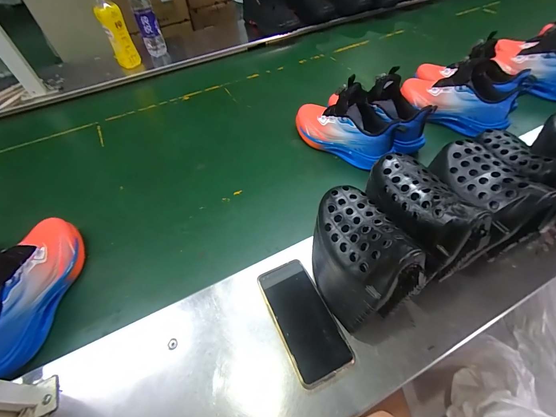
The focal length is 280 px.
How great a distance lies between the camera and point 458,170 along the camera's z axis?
395 millimetres

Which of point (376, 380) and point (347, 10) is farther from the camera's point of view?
point (347, 10)

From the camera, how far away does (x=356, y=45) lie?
1052 mm

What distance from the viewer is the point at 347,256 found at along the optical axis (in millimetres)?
318

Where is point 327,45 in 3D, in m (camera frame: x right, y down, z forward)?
(0.189, -0.617, 1.060)

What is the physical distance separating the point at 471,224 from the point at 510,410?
33.9 centimetres

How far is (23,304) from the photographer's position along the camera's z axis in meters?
0.401

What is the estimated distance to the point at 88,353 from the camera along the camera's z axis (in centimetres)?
39.5

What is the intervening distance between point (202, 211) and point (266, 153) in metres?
0.215

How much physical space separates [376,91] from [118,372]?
66.7 cm

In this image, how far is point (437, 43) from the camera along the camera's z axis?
40.86 inches

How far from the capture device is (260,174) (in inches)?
24.94

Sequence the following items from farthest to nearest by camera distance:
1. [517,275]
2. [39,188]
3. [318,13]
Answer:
[318,13]
[39,188]
[517,275]

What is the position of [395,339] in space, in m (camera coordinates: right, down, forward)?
(0.157, 0.175, 0.383)

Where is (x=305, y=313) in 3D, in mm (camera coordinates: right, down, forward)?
(39, 147, 403)

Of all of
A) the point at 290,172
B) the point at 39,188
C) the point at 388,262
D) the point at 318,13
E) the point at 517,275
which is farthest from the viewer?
the point at 318,13

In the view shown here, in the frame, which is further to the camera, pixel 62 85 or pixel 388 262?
pixel 62 85

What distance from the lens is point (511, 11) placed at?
47.19 inches

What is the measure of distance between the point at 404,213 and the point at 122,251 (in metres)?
0.473

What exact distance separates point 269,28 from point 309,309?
1.093 meters

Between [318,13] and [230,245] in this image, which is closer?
[230,245]

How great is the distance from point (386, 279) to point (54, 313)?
1.643 ft

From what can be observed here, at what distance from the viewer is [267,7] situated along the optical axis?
1.059 m
